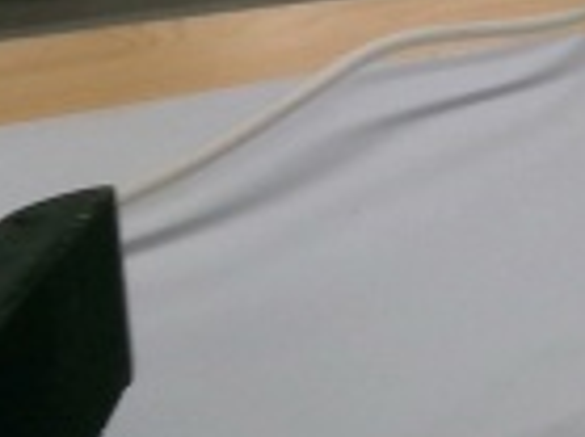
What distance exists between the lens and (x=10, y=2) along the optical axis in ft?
5.451

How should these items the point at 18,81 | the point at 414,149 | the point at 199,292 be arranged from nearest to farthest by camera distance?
the point at 199,292
the point at 414,149
the point at 18,81

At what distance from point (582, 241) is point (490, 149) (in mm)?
58

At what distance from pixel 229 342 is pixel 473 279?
0.084m

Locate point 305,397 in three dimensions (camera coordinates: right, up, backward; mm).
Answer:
(4, -51, -262)

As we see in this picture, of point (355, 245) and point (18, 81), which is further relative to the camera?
point (18, 81)

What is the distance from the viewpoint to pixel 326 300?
290 mm

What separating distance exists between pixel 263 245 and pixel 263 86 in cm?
9.4

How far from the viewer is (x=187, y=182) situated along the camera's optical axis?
1.085ft

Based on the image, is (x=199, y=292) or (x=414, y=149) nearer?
(x=199, y=292)

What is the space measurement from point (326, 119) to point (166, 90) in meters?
0.075

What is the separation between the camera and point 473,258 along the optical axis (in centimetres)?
30.9

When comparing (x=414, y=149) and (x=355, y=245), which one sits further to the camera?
(x=414, y=149)

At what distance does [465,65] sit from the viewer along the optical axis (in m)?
0.402

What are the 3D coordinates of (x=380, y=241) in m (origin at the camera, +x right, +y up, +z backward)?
(0.031, -0.008, -0.313)

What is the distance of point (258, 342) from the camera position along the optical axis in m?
0.277

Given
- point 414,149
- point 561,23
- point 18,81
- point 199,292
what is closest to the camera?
point 199,292

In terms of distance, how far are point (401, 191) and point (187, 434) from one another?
0.127 meters

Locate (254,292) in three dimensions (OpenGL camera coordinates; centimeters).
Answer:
(-1.1, -2.3, -29.2)

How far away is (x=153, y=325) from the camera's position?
28.0 cm

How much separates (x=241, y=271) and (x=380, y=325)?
0.049m

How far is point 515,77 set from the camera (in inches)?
15.61

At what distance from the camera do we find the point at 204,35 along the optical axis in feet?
1.428
